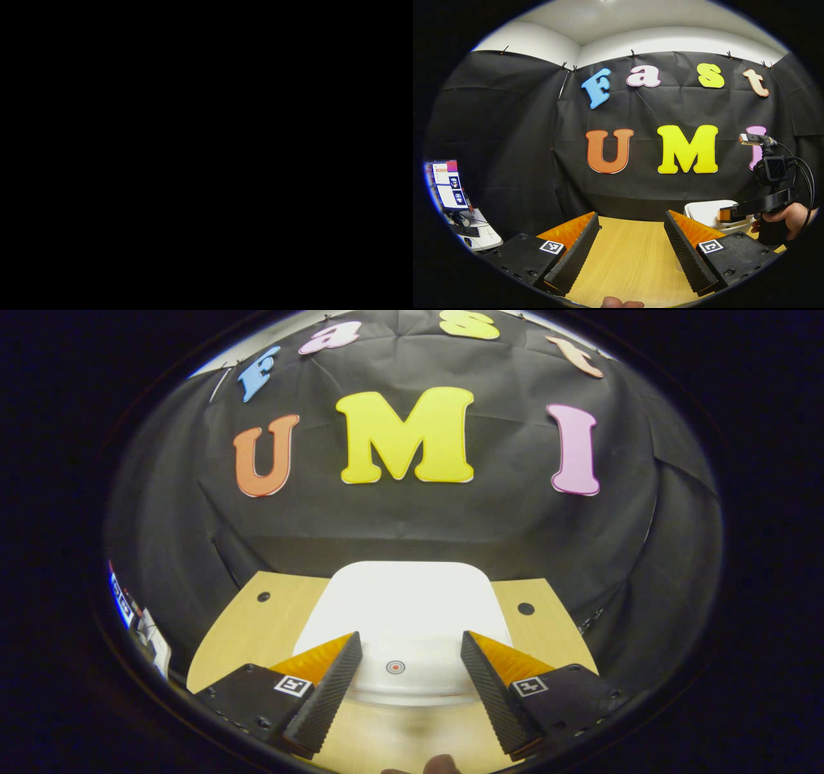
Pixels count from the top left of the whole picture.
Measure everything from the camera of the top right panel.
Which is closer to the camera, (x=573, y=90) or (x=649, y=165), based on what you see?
(x=649, y=165)

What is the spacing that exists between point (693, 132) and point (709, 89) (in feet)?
1.259

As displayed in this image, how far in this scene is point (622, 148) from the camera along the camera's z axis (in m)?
0.867

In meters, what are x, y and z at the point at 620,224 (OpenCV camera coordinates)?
(-0.003, 0.462, 0.699)

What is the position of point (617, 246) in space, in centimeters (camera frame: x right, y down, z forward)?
(-2.1, 47.1, 48.8)

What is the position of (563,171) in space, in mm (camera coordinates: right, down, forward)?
(-428, 147, 986)

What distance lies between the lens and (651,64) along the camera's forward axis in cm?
81.1

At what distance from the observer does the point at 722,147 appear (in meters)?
0.636

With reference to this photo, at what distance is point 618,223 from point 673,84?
1070mm

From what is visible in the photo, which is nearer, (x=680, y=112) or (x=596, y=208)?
(x=680, y=112)

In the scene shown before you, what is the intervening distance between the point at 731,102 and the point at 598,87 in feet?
3.130

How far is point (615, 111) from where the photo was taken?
898mm

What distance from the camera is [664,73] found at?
78.0cm

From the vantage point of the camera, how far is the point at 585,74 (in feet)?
3.156

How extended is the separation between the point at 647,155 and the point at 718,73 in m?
0.875

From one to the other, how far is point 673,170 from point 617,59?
3.502 ft

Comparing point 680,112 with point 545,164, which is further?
point 545,164

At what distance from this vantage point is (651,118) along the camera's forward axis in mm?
807

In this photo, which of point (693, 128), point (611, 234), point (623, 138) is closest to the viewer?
point (611, 234)

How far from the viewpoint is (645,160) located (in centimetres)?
81.7

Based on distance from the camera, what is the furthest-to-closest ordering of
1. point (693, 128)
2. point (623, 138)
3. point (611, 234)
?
point (623, 138) > point (693, 128) > point (611, 234)

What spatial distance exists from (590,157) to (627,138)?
0.297 metres

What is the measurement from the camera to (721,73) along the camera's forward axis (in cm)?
61.2
